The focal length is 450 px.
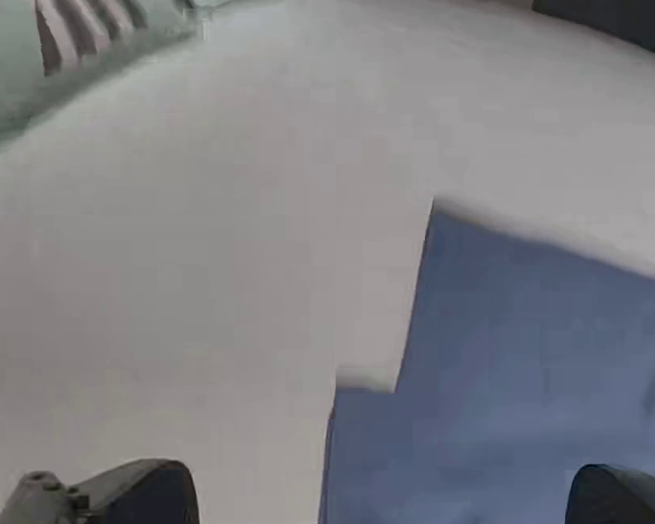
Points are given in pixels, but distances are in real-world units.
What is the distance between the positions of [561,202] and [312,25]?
0.620 metres

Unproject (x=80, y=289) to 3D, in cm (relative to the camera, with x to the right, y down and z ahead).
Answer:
(-17.1, 1.8, 28.5)

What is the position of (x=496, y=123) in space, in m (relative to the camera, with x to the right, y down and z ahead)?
(0.204, -0.173, 0.512)

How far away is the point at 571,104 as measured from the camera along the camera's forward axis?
0.607 m

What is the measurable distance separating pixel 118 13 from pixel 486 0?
8.251ft

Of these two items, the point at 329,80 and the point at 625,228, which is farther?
the point at 329,80

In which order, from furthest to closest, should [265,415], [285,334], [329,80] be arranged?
1. [329,80]
2. [285,334]
3. [265,415]

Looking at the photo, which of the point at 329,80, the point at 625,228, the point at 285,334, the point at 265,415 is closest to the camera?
the point at 265,415

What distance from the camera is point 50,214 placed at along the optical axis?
341 millimetres

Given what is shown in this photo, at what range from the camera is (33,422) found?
212 mm

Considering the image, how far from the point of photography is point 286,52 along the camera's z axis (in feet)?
2.128

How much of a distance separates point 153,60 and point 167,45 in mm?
34

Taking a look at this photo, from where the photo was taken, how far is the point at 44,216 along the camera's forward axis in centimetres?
33.9

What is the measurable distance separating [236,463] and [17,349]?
0.533 feet

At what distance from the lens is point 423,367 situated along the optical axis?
0.838 ft

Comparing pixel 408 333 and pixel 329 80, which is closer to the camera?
pixel 408 333

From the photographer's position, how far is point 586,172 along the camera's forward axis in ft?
1.466

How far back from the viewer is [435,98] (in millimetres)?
550

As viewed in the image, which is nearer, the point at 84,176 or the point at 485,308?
the point at 485,308

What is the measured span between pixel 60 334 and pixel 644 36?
3124 mm

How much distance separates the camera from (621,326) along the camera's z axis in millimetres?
278

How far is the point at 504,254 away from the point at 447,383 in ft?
0.430

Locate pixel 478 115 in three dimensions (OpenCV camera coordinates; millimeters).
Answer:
(185, -185, 524)
